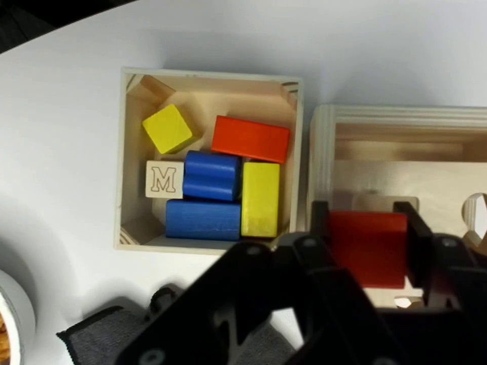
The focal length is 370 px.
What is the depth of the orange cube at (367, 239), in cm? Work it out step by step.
Real size ≈ 3.0 cm
Edges: (367, 212), (367, 288)
Size in pixels = 288 − 212 = 76 px
Distance = focal length × real size ÷ size in pixels = 370 × 3.0 ÷ 76 = 14.6 cm
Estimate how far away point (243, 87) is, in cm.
29.4
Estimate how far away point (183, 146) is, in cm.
31.6
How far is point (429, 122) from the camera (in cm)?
18.8
